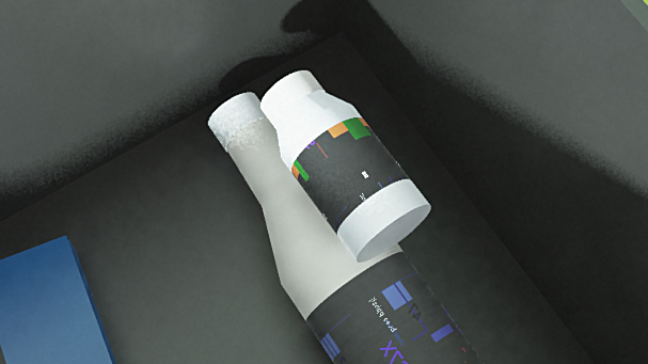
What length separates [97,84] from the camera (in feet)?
1.404

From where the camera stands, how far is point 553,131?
0.394 metres

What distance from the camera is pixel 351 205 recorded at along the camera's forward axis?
0.405 m

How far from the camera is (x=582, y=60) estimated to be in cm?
34.7

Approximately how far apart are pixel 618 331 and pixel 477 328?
76 mm

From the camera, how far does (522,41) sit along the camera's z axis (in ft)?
1.236

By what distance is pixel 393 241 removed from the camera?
1.415 feet

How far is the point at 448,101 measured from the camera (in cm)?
46.9

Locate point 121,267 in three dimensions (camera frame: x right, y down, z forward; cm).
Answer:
(-10.7, 4.5, 48.5)

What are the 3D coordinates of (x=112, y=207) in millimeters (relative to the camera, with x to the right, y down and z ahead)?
(-115, 14, 496)

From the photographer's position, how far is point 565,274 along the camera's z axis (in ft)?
1.505

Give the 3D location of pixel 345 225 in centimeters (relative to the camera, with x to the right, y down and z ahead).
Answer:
(1.0, 2.0, 40.9)

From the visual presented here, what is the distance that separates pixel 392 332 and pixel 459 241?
0.326 feet

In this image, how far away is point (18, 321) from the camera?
44.3 cm

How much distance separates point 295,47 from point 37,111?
16.4 centimetres
